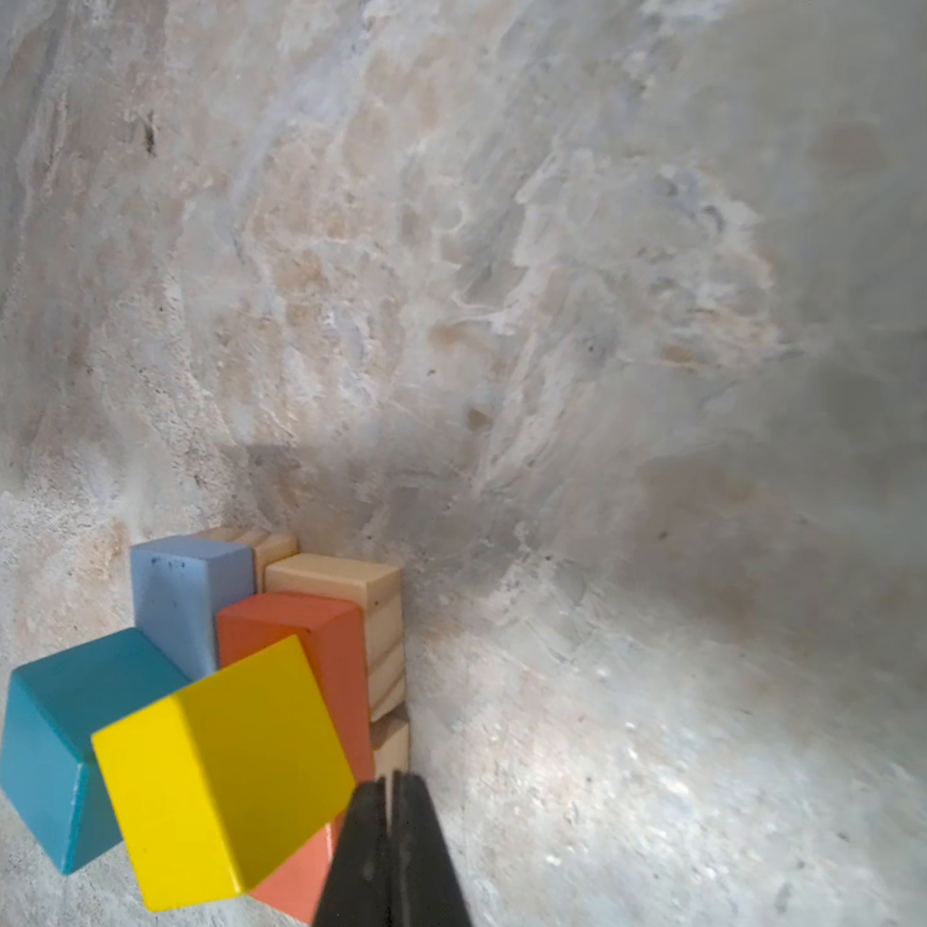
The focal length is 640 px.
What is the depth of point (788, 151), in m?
0.099
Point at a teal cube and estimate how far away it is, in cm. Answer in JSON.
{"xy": [72, 712], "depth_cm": 13.1}
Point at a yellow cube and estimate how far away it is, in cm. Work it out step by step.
Location: (225, 769)
Edge pixels: (183, 688), (270, 874)
Size in pixels = √((270 - 183)² + (874 - 688)²) = 205 px
True size ≈ 3.2 cm
Depth = focal length · true size / size in pixels = 640 · 3.2 / 205 = 10.0 cm
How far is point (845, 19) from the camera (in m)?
0.094
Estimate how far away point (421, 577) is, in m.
0.145
